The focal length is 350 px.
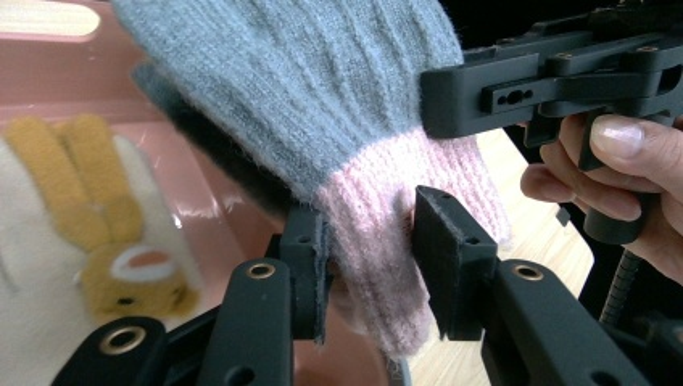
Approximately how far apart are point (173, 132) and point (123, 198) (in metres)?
0.091

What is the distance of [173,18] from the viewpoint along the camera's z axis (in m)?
0.078

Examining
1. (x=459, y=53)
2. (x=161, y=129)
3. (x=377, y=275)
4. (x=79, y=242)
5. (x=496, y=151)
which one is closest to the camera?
(x=377, y=275)

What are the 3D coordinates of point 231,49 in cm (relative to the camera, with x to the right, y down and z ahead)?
(-2.6, -3.4, 8.1)

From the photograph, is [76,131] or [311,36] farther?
[76,131]

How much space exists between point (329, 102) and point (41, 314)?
0.144 metres

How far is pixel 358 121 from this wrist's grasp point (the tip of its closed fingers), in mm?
31

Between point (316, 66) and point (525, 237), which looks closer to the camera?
point (316, 66)

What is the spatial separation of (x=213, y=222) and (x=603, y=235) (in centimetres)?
24.3

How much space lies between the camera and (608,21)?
0.497ft

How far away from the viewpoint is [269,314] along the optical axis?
5.5 centimetres

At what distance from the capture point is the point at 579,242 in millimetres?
561

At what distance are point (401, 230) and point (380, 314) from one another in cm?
2.3

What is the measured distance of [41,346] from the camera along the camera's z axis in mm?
134

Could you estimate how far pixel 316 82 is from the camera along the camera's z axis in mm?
93

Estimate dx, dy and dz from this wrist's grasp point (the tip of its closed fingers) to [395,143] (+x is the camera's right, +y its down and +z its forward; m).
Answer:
(0.009, -0.024, 0.006)

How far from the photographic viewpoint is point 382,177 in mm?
95

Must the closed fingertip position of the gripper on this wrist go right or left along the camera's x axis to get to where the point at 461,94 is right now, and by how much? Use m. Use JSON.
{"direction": "right", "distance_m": 0.032}

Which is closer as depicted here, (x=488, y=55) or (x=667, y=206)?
(x=488, y=55)

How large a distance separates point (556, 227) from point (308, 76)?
1.875 ft

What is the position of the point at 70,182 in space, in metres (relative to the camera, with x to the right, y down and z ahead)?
(-0.139, -0.005, 0.177)

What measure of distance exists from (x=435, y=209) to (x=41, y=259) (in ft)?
0.548

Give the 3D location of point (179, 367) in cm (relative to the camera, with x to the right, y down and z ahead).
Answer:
(-2.7, 2.9, 5.7)

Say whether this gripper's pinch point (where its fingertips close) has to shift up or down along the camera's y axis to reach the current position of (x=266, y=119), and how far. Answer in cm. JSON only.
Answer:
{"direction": "up", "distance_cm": 2.4}

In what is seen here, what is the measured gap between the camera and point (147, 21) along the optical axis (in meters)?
0.075

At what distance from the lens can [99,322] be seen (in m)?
0.141

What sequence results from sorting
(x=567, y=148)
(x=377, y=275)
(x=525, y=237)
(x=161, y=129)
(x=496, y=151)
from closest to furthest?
(x=377, y=275) → (x=567, y=148) → (x=161, y=129) → (x=525, y=237) → (x=496, y=151)
